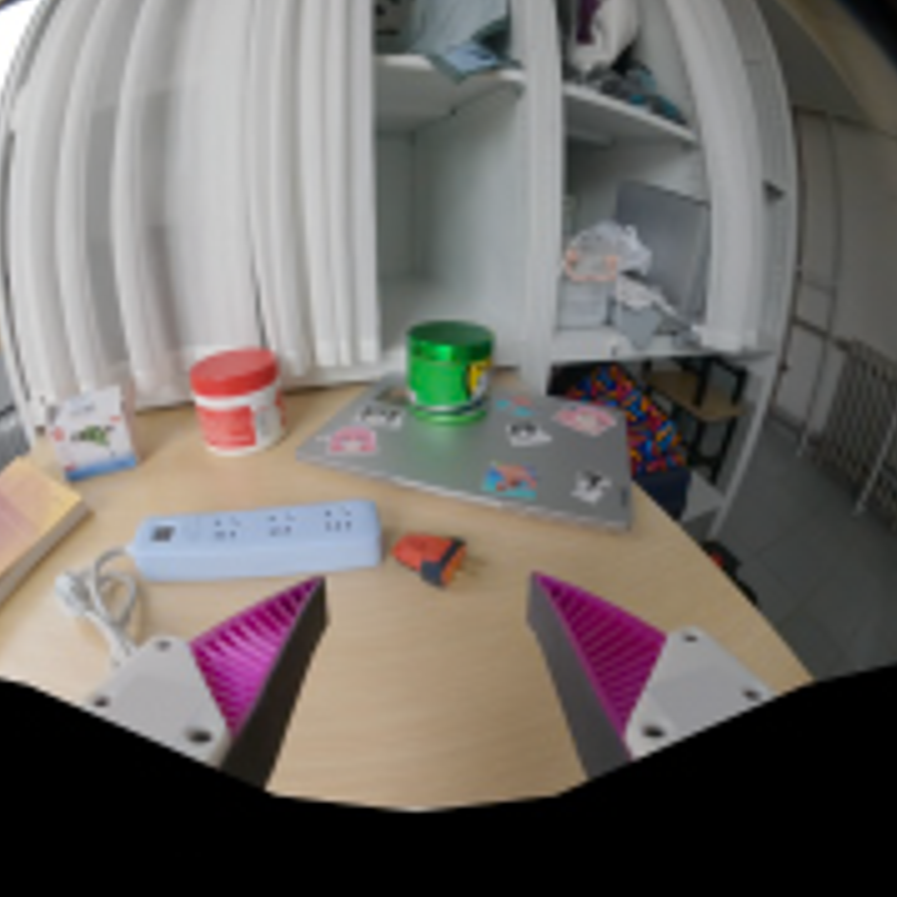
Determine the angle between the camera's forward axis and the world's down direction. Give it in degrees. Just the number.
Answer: 58
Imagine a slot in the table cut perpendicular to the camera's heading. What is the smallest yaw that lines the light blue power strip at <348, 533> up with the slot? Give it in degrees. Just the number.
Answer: 15
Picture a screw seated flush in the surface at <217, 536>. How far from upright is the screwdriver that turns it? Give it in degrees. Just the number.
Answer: 1
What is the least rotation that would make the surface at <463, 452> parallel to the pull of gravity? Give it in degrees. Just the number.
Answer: 90
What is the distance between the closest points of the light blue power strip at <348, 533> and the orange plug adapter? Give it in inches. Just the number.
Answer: 0.4
